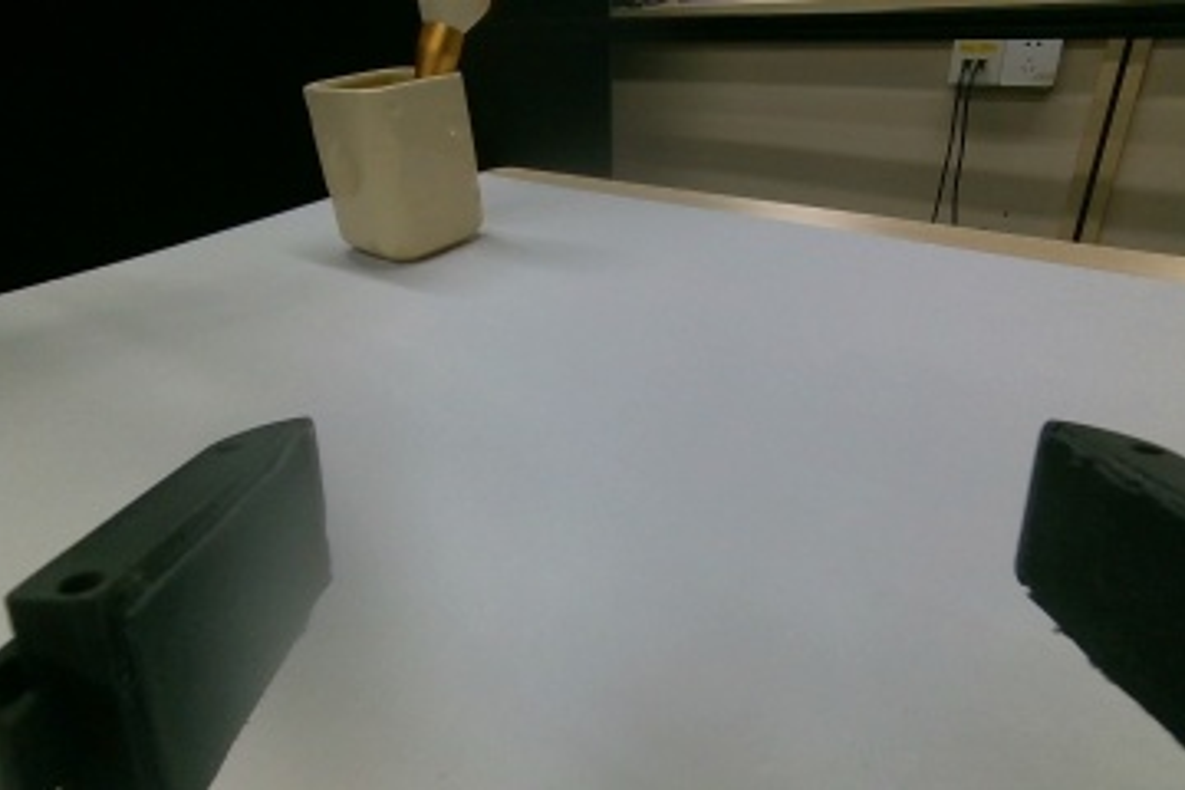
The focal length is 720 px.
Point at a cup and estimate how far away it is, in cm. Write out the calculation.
Position in the image: (393, 162)
Opposite edges: (322, 179), (473, 147)
Span in the image = sqrt((473 - 322)**2 + (179 - 147)**2) = 154 px
Real span ~ 10.1 cm
Distance from the camera = focal length * real span / span in the image = 720 * 10.1 / 154 = 47.2 cm
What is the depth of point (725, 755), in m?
0.165
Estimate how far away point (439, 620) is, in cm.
20.7
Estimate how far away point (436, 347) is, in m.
0.359
